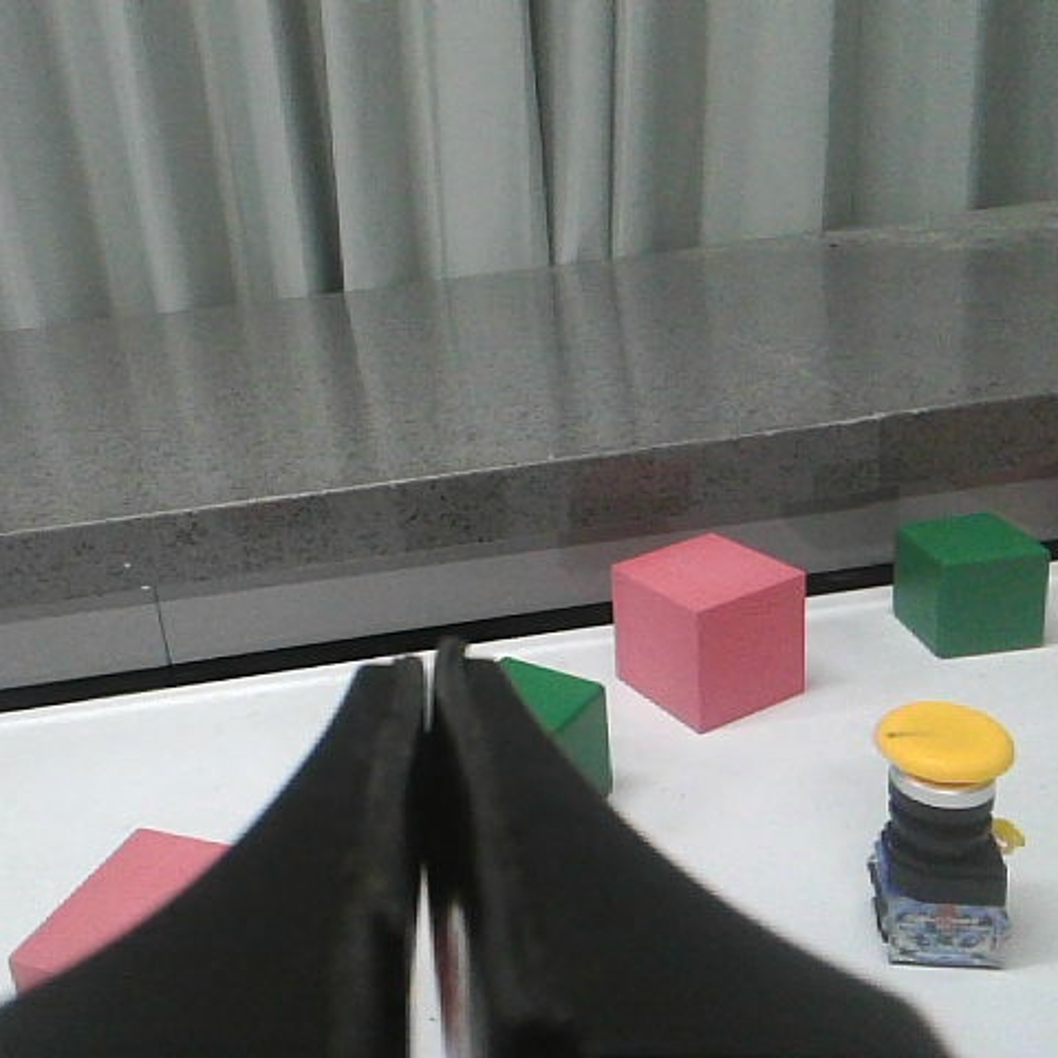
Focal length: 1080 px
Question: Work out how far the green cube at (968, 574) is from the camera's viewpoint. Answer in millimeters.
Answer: ~493 millimeters

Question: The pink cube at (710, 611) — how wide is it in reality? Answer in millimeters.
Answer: ~82 millimeters

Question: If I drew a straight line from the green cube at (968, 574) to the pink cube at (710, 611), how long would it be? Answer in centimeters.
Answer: ~13 centimeters

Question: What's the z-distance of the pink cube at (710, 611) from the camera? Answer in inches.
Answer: ~18 inches

